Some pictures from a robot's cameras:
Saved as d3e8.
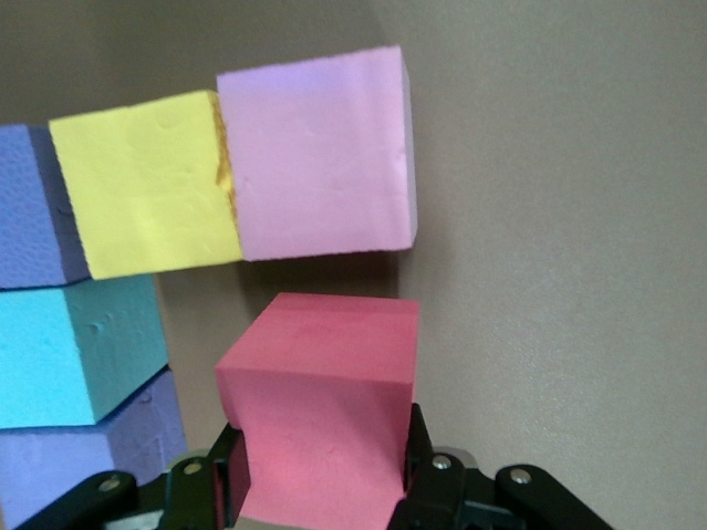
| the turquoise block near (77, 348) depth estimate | 171 mm. |
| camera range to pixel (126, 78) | 207 mm. |
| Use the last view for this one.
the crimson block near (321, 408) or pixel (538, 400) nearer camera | The crimson block near (321, 408). |
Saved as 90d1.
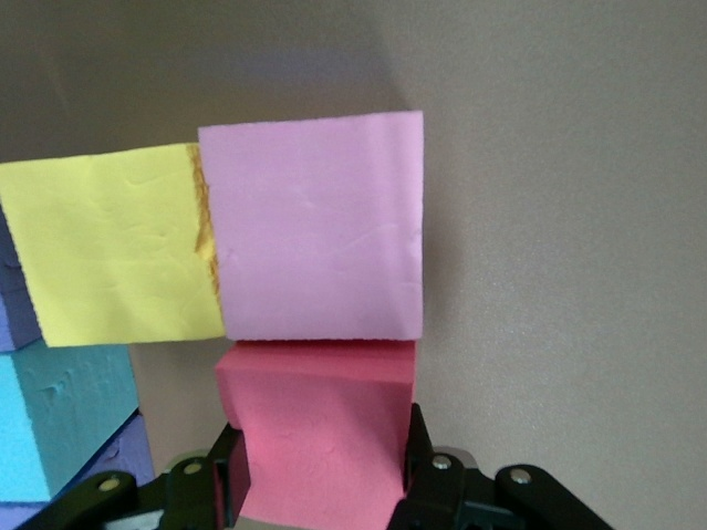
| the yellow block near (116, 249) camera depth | 127 mm. |
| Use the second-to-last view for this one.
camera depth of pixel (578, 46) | 171 mm. |
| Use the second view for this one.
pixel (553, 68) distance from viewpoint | 152 mm. |
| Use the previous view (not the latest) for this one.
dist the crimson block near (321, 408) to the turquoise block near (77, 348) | 111 mm. |
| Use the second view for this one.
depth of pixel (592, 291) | 171 mm. |
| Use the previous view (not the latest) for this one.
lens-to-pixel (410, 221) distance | 138 mm. |
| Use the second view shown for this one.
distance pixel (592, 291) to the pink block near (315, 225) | 122 mm. |
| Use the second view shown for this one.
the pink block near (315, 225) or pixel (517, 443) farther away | Pixel (517, 443). |
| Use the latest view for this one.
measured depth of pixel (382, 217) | 113 mm. |
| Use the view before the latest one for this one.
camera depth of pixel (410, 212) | 140 mm. |
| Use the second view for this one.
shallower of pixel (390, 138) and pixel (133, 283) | Pixel (390, 138). |
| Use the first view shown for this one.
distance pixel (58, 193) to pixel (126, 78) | 76 mm. |
